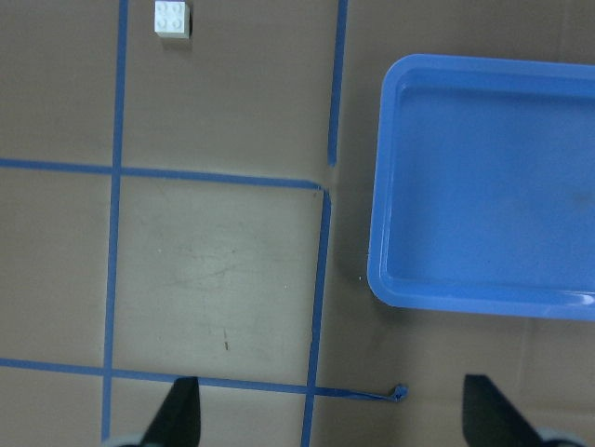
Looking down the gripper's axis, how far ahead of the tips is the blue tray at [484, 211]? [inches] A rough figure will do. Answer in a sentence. Along the gripper's pointing direction, the blue tray at [484, 211] lies ahead of the fingertips by 13 inches.
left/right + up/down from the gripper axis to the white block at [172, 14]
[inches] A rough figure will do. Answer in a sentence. The sideways and vertical offset from the gripper's axis to the white block at [172, 14] is 6 inches left and 10 inches up.
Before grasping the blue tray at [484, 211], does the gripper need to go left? No
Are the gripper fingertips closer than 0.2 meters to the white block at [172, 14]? No
